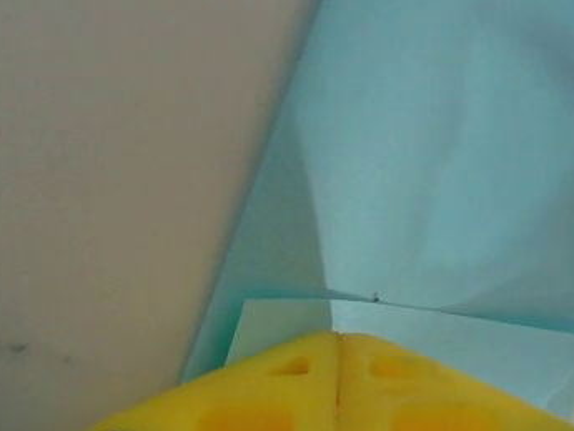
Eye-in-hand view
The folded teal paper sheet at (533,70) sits 10 cm from the camera.
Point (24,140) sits 6 cm from the camera.
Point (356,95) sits 8 cm from the camera.
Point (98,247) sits 7 cm from the camera.
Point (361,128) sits 9 cm from the camera.
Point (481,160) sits 10 cm from the camera.
